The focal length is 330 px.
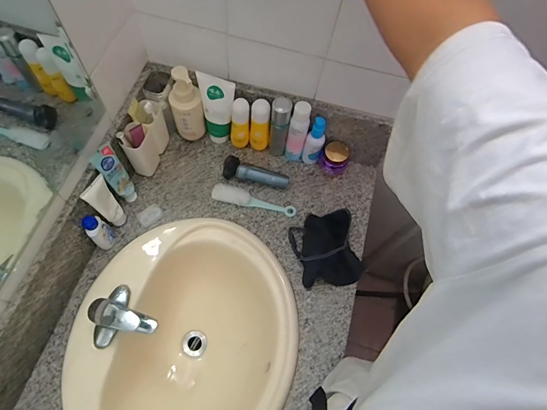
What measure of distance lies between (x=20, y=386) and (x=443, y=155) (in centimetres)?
78.4

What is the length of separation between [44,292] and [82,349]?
13.3cm

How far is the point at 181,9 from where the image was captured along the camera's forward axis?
2.181 feet

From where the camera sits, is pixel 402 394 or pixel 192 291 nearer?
pixel 402 394

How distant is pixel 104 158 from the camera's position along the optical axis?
0.65 m

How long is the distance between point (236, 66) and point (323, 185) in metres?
0.34

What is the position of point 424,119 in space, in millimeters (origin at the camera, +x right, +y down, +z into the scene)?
(127, -72, 300)

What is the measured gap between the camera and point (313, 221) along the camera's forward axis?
0.74 metres

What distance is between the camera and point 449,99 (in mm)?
271

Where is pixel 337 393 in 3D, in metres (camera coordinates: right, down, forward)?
(0.101, 0.306, 0.530)

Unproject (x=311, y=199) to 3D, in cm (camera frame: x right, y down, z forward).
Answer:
(9.0, -1.1, 82.3)

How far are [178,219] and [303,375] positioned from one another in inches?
17.05

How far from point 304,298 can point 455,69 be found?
54.7 centimetres

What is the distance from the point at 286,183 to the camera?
806 mm

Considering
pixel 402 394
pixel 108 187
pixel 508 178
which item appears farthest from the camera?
pixel 108 187

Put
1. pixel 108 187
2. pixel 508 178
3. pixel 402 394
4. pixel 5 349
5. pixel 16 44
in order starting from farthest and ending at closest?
pixel 16 44 > pixel 108 187 > pixel 5 349 > pixel 402 394 > pixel 508 178

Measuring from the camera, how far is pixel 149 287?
2.458 ft

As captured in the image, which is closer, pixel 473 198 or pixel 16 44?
pixel 473 198

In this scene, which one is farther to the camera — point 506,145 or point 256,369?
point 256,369

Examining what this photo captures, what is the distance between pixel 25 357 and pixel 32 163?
1.535ft

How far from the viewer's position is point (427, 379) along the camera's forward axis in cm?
24.7

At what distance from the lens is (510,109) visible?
241mm

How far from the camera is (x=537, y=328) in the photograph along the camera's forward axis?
19.0 centimetres
